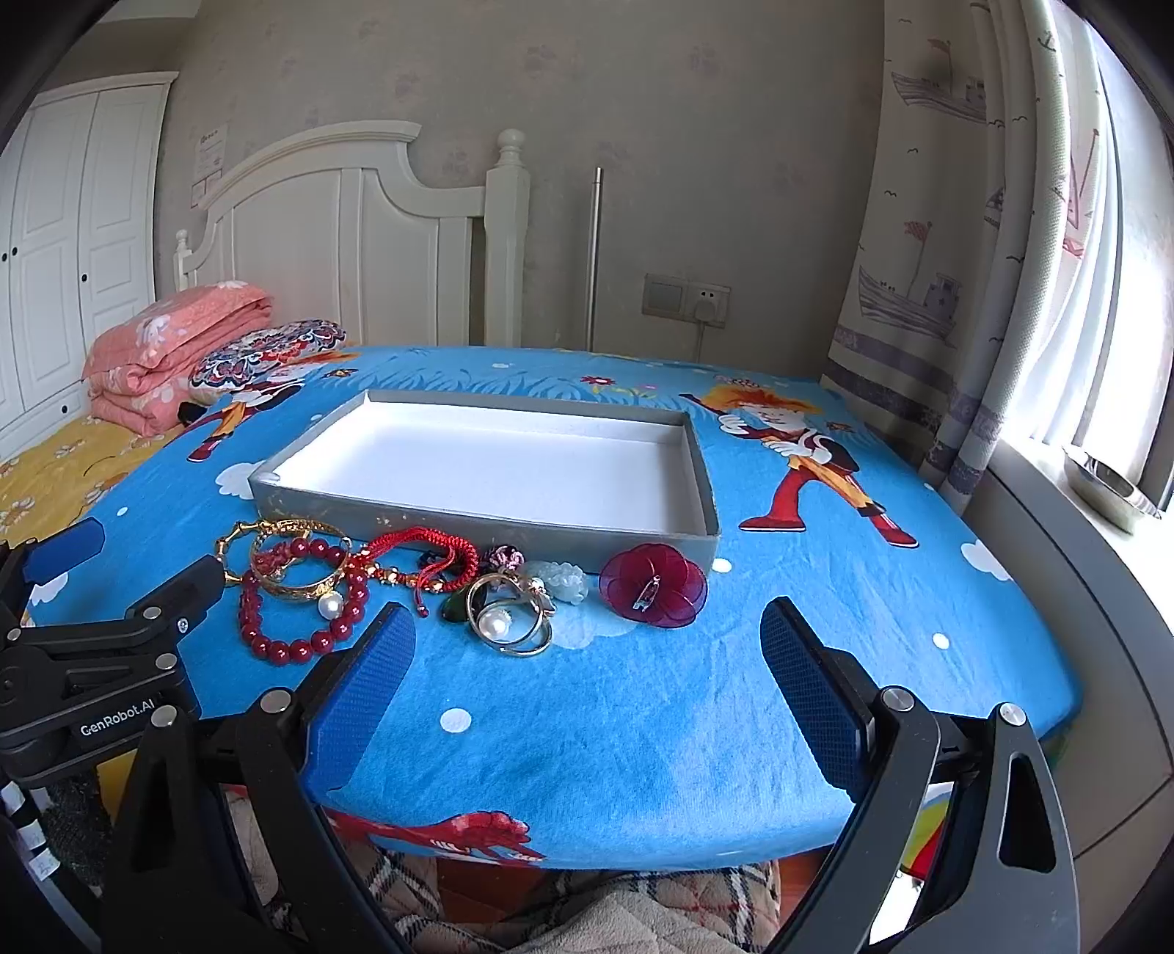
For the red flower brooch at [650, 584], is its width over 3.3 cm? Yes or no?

yes

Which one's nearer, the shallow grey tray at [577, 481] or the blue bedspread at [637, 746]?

The blue bedspread is the nearer one.

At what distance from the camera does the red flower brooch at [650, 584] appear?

About 19.5 cm.

